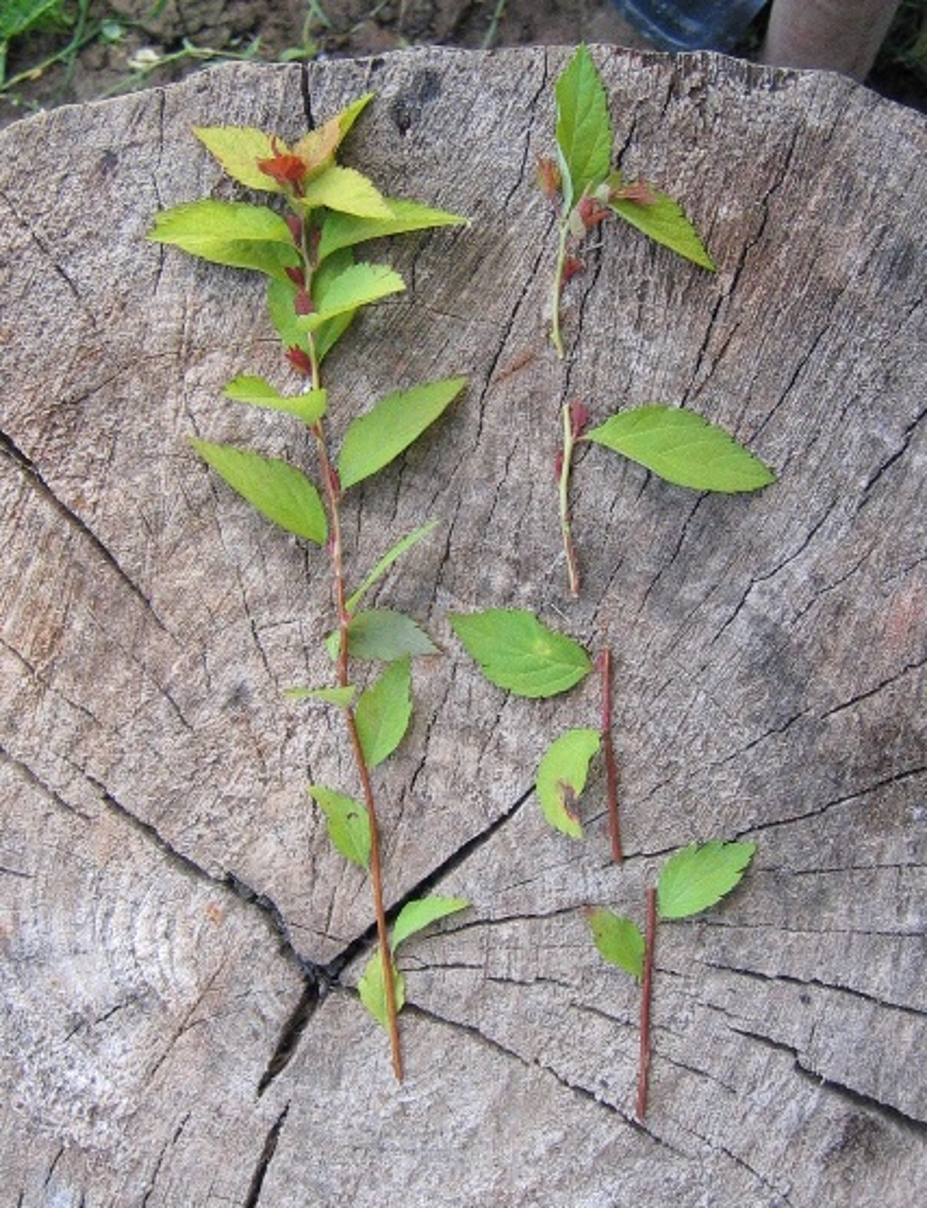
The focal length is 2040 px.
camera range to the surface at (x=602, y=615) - 0.451 m
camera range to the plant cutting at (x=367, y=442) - 0.446 m
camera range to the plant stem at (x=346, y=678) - 0.452 m
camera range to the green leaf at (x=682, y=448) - 0.439 m
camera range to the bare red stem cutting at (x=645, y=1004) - 0.440 m
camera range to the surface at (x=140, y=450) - 0.459 m
